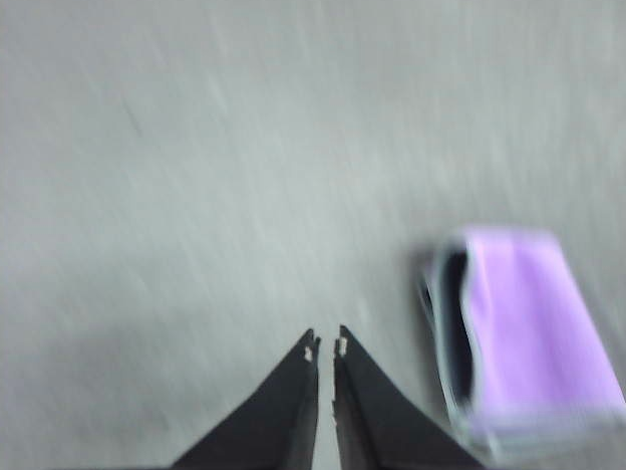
**What is the depth value of the spot at pixel (248, 135) in cm? Just the number.**
41.8

**Depth check: which is nearer the camera, the spot at pixel (618, 356) or the spot at pixel (383, 60)?**
spot at pixel (618, 356)

**Less than 14 cm between the lens and the spot at pixel (265, 346)?**
no

